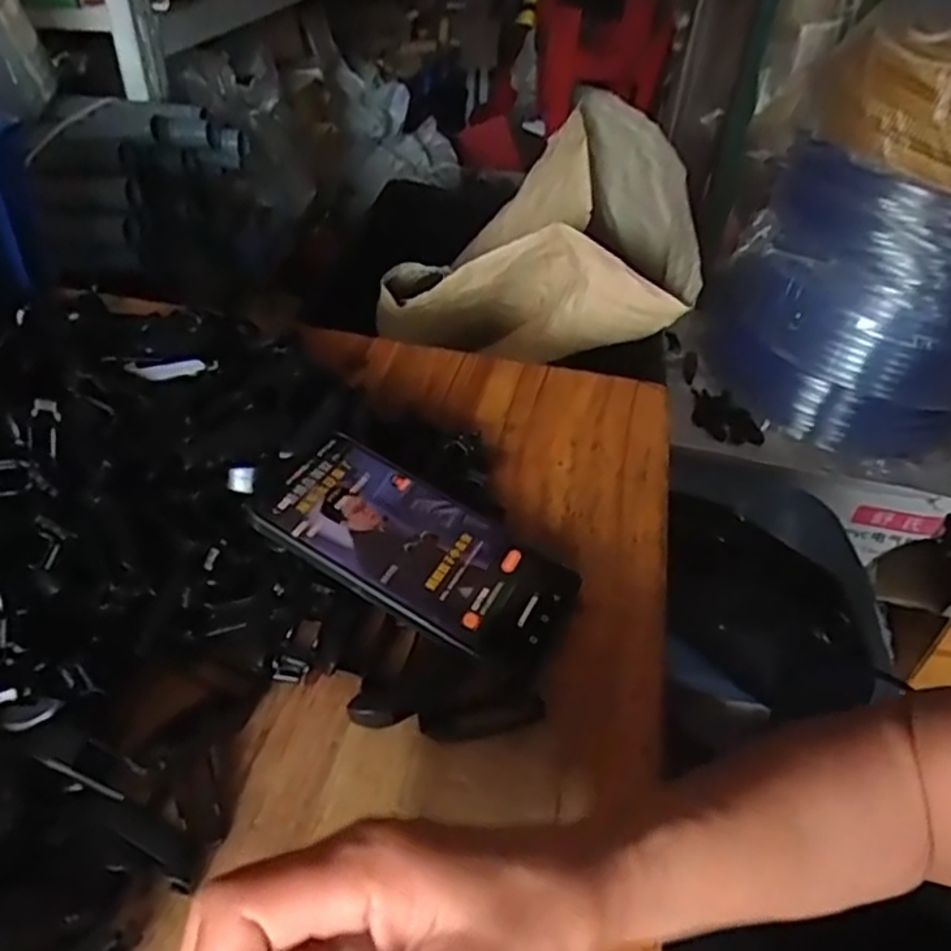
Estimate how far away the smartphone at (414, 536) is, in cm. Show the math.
Edges: (270, 472), (558, 635)
True span across the view ≈ 17.2 cm
Apparent span = √((558 − 270)² + (635 − 472)²) = 331 px
Focal length ≈ 760 px
Distance = focal length × true span / apparent span = 760 × 17.2 / 331 = 39.5 cm
